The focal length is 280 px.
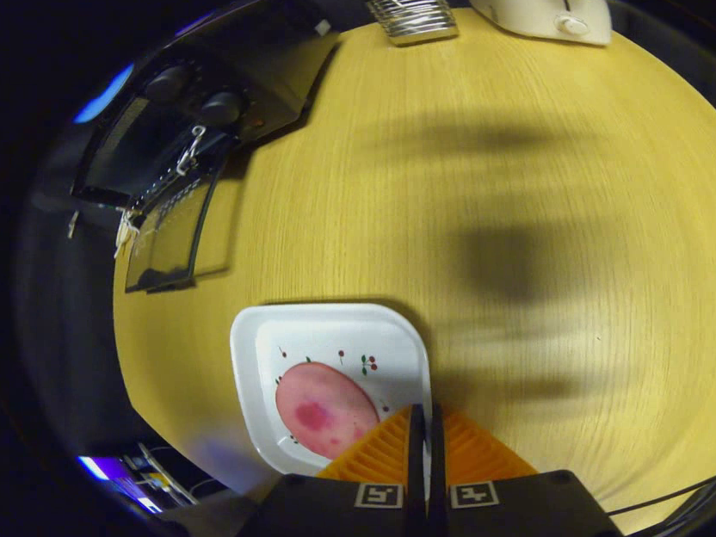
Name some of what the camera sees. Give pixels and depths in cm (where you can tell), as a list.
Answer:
- white plate (277,336): 19.2 cm
- open toaster oven (215,103)
- table (559,191): 11.6 cm

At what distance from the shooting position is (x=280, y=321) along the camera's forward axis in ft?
0.627

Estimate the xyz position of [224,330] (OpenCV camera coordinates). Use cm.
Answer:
(-13.4, 6.3, 23.9)

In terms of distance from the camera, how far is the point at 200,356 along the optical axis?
26.4 cm

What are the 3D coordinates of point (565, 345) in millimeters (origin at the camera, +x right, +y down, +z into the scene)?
(102, 44, 104)

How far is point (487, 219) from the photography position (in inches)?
5.32

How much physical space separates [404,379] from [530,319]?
79 millimetres

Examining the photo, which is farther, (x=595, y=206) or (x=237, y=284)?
(x=237, y=284)

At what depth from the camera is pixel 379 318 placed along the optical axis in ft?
0.488

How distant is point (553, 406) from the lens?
0.330 feet

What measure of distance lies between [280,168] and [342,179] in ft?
0.252

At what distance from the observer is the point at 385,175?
173mm

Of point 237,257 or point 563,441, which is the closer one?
point 563,441

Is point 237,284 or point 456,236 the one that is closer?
point 456,236

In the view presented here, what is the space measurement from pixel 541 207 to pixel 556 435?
14.9cm

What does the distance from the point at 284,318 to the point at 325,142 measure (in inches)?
6.26

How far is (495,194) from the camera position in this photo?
0.135 m

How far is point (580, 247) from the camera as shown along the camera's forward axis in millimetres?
107
